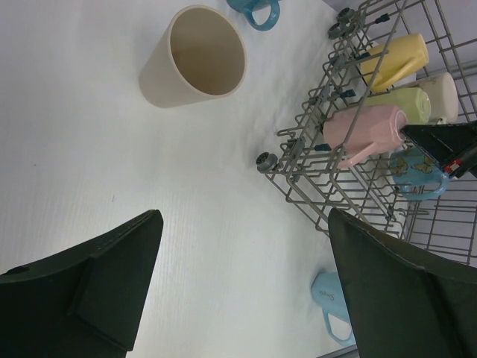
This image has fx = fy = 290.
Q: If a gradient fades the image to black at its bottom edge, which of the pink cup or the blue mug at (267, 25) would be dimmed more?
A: the pink cup
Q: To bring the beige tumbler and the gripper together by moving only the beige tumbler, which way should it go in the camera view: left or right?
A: right
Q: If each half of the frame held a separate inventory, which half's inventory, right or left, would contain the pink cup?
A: right
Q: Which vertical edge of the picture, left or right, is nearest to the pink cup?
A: right
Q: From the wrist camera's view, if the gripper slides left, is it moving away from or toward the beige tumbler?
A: toward
